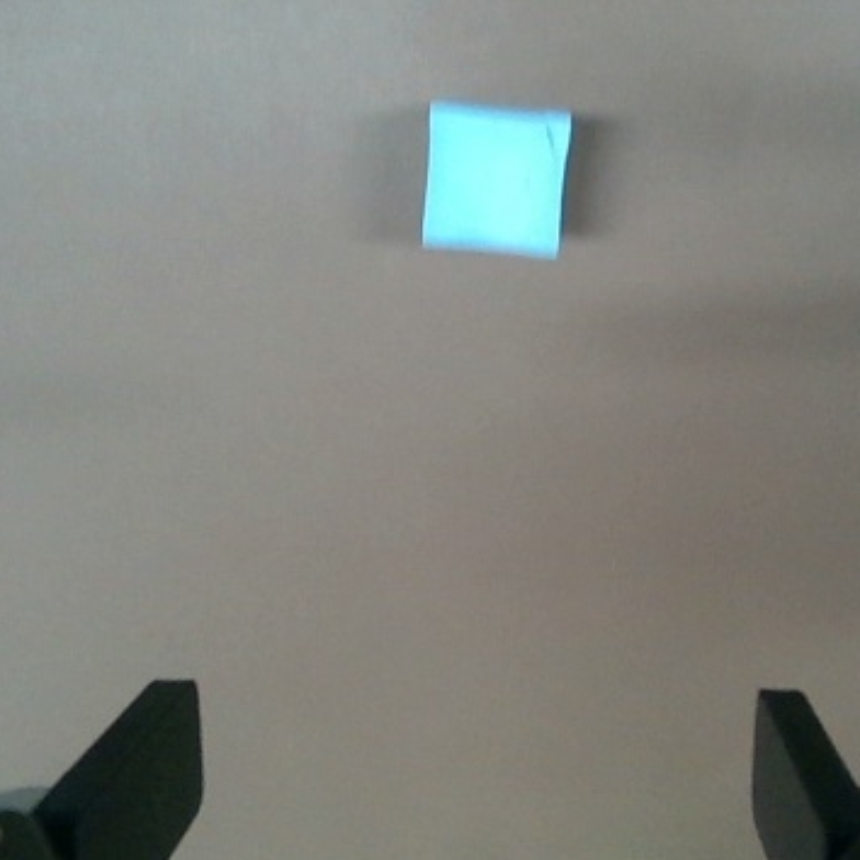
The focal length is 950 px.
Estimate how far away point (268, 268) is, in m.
0.481
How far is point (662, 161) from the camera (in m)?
0.460
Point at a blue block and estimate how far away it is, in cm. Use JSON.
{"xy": [494, 159], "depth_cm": 40.8}
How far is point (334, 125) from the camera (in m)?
0.458
